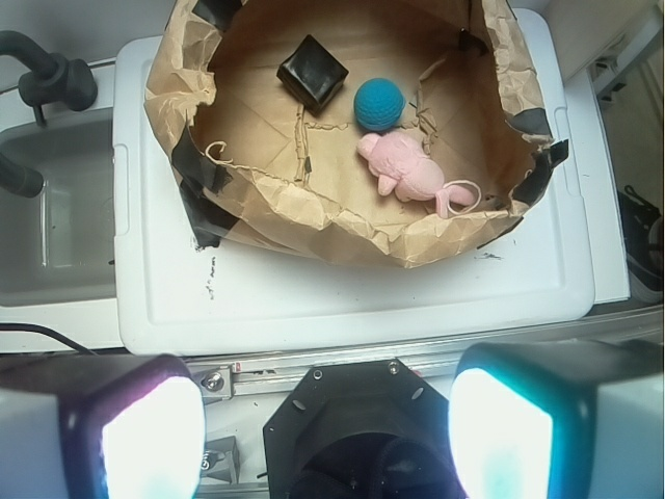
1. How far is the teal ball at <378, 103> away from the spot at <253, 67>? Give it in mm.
122
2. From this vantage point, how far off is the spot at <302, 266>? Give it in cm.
31.0
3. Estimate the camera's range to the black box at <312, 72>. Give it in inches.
11.0
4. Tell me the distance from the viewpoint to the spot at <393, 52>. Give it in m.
0.295
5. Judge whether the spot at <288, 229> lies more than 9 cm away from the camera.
Yes
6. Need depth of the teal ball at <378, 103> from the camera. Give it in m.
0.270
